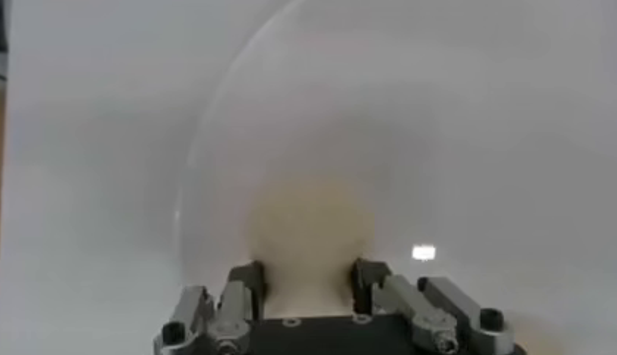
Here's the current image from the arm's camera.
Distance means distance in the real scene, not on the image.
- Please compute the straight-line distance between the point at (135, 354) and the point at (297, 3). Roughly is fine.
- About 22 cm
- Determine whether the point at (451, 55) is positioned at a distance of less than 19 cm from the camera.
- Nope
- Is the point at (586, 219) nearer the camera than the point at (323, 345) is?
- Nope
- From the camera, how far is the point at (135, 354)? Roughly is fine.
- About 28 cm
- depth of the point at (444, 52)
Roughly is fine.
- About 27 cm
